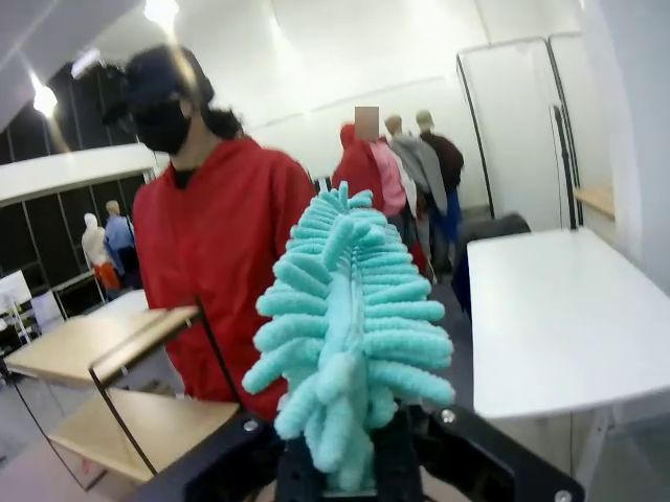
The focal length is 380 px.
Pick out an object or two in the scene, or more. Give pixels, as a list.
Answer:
- fluffy teal duster [350,335]

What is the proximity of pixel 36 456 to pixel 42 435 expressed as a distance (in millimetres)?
2476

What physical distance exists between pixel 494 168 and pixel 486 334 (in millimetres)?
2902

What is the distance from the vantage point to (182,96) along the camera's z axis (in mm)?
661

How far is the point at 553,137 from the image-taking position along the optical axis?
309.1cm

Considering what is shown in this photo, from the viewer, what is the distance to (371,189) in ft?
7.689

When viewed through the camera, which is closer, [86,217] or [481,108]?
[481,108]

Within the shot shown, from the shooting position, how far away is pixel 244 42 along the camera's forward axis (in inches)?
218.94

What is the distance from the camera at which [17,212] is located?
16.442 ft

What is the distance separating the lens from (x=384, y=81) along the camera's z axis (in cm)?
544.9

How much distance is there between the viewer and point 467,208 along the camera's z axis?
19.327ft

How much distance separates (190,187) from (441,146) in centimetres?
292.3

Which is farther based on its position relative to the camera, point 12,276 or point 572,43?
point 12,276

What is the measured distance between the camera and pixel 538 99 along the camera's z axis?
9.887 feet

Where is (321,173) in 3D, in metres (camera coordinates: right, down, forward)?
(-0.226, -1.487, 6.204)

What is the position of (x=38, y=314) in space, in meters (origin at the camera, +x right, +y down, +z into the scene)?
(-4.010, 0.710, 3.928)

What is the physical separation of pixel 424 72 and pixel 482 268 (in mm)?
5057

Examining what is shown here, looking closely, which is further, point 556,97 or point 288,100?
point 288,100
